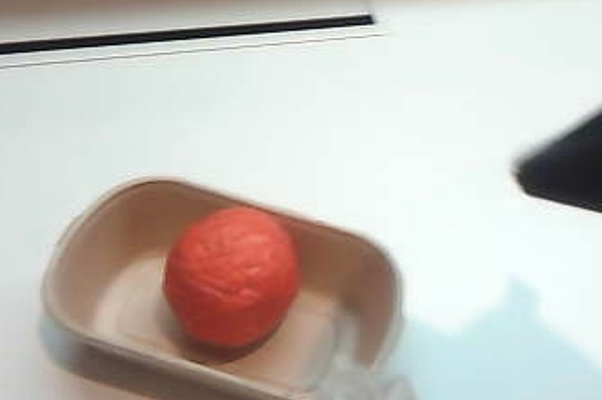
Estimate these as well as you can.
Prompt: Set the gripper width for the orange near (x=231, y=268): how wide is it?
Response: 71 millimetres

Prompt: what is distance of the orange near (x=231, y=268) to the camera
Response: 432 millimetres

